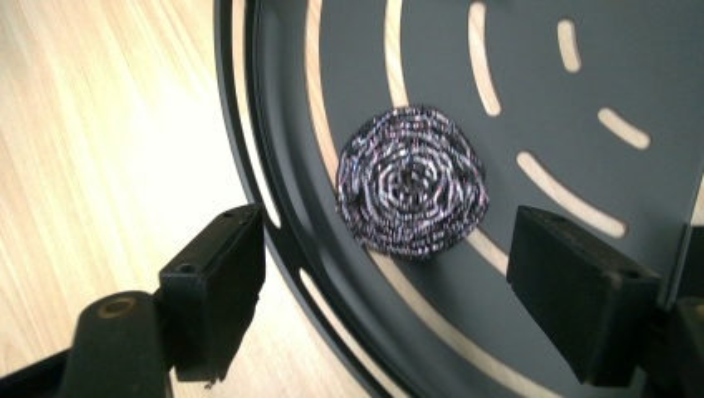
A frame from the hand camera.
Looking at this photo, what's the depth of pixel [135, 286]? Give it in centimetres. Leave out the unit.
18.6
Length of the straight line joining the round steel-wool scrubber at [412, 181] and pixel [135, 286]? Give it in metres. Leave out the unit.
0.154
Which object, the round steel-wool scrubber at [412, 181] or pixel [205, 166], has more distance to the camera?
pixel [205, 166]
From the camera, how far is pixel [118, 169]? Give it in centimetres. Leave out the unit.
19.1
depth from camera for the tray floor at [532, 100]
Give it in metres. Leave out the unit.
0.167
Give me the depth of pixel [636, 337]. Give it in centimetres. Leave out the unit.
6.4
